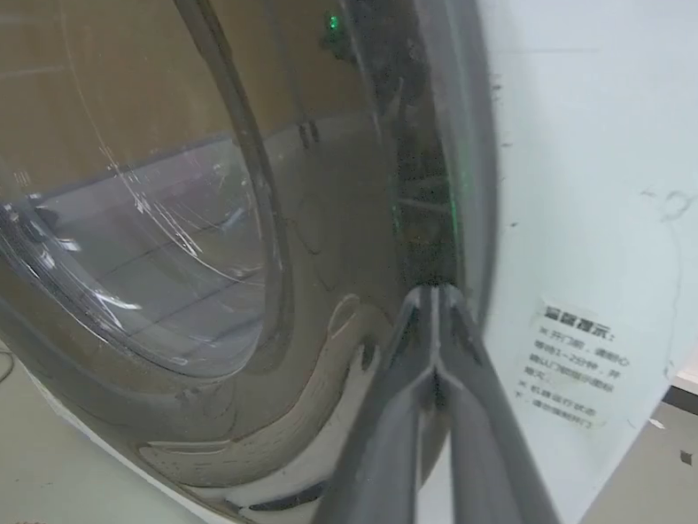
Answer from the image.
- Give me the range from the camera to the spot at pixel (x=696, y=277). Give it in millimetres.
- 90 millimetres.
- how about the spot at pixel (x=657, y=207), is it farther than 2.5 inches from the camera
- Yes.
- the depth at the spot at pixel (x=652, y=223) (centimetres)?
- 9 centimetres.
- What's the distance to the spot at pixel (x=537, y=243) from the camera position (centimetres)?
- 11 centimetres.
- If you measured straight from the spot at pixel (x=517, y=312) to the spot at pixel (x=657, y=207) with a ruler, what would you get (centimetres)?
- 5 centimetres.
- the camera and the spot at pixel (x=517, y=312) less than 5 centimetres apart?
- No.
